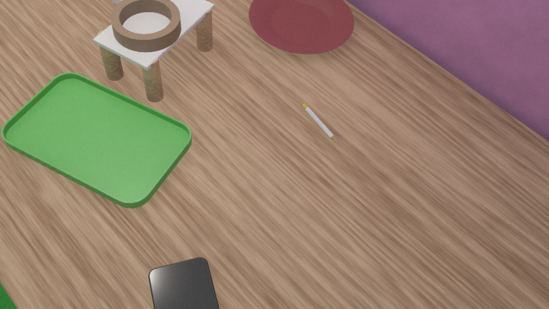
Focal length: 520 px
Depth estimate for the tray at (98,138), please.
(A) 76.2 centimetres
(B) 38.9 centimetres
A
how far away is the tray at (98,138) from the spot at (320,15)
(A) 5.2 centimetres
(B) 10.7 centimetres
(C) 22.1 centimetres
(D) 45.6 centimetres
D
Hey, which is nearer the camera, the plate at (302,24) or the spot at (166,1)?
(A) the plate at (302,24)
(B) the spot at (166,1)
B
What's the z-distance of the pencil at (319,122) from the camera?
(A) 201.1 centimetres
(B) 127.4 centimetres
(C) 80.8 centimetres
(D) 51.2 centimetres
C
